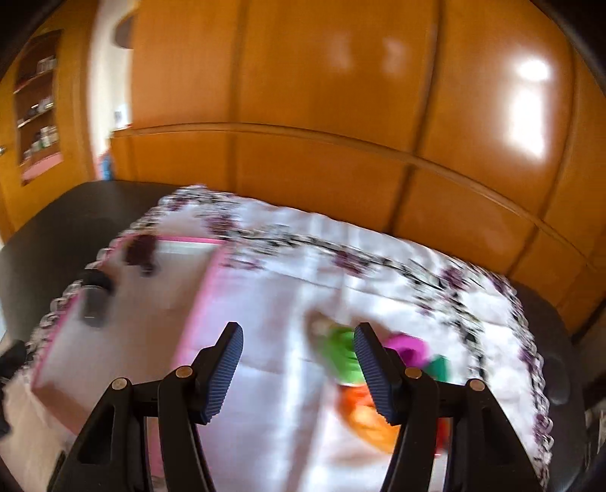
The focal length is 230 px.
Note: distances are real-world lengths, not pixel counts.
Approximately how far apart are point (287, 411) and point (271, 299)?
14.0cm

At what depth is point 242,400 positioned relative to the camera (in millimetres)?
190

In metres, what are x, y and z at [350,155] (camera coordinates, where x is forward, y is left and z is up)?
(0.417, -0.104, 0.215)

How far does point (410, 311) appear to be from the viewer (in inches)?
11.91

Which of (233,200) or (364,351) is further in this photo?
(233,200)

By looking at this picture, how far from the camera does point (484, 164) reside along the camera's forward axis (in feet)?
1.069

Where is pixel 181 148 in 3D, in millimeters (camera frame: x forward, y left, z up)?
(494, 299, 299)

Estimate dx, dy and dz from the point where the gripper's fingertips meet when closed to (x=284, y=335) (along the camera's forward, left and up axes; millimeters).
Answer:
(123, 16, -43)

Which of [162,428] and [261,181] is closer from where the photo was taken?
[162,428]

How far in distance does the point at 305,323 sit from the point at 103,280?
0.263 meters

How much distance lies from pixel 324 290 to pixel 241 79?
448 mm

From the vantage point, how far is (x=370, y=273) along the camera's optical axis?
35.1 cm

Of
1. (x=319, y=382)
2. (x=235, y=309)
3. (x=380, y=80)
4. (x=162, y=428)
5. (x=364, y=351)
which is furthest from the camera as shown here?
(x=380, y=80)

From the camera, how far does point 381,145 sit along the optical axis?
38.6 centimetres

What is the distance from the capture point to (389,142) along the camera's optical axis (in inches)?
14.82

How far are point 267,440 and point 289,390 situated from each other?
57 mm

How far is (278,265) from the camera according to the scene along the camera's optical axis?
13.21 inches

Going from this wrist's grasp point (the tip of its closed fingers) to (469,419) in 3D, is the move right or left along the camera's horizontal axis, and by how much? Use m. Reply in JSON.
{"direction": "right", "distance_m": 0.053}

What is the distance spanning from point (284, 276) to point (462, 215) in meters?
0.409

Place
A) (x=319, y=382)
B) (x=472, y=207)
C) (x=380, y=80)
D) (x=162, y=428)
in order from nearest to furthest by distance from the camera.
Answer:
1. (x=162, y=428)
2. (x=319, y=382)
3. (x=380, y=80)
4. (x=472, y=207)

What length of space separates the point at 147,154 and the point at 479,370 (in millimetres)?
895

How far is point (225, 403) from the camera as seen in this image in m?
0.184

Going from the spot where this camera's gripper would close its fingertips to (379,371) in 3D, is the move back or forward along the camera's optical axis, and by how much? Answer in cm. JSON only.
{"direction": "back", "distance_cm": 5.2}

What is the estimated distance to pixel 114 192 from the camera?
1.688 feet

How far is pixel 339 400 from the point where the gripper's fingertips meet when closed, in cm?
12.9

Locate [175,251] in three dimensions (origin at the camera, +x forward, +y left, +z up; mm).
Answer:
(322, 187, 21)
